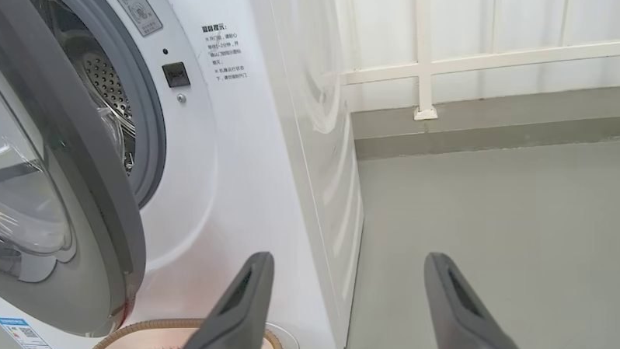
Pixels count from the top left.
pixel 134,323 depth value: 57.9 cm
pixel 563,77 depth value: 129.8 cm
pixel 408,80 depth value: 136.1 cm
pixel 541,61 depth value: 120.9 cm
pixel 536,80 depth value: 132.0 cm
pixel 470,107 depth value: 133.4 cm
